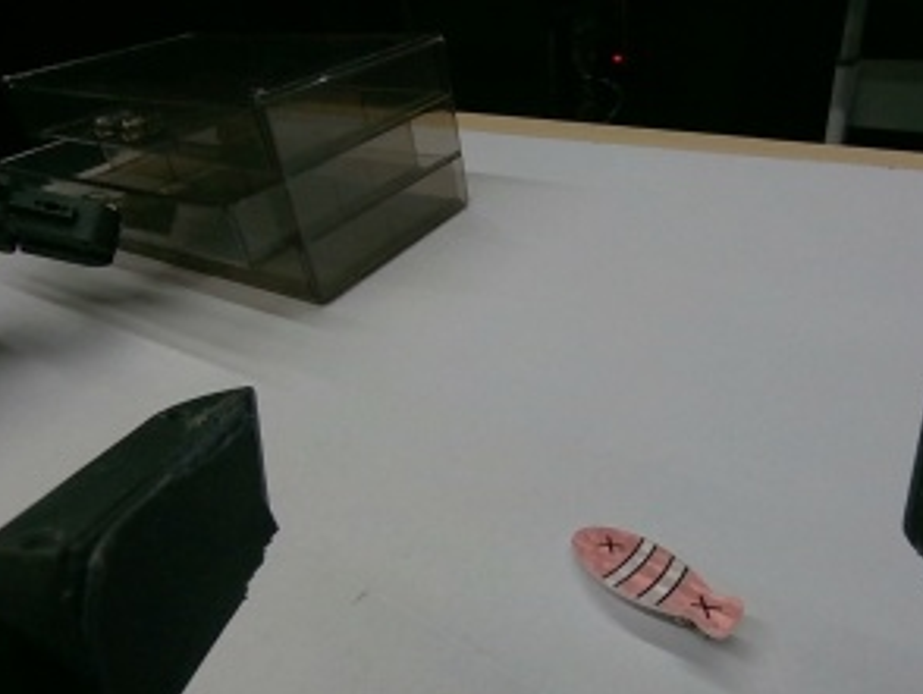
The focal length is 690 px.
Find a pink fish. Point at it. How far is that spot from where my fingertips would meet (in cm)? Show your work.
Where the fingertips would meet: pixel (577, 409), depth ~ 11.2 cm
Pink fish: pixel (629, 563), depth ~ 19.6 cm
Forward = object depth - fingertip depth = 19.6 - 11.2 = 8.4 cm
Right of the fingertips ~ 2.1 cm
Down from the fingertips ~ 4.9 cm
Distance = sqrt(forward**2 + right**2 + down**2) = sqrt(8.4**2 + 2.1**2 + 4.9**2) = 9.9 cm
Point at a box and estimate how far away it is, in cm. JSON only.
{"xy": [262, 142], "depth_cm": 29.9}
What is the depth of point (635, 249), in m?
0.36
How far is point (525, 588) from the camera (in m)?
0.20
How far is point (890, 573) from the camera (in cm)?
18.9
